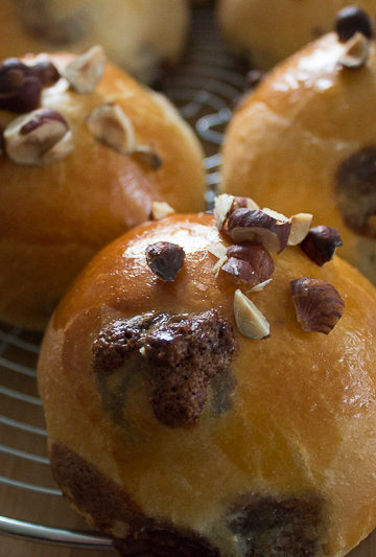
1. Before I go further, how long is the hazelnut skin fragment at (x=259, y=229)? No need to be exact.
12 millimeters
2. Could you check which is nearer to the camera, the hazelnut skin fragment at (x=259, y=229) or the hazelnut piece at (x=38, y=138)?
The hazelnut skin fragment
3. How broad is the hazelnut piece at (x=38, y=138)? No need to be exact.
12 millimeters
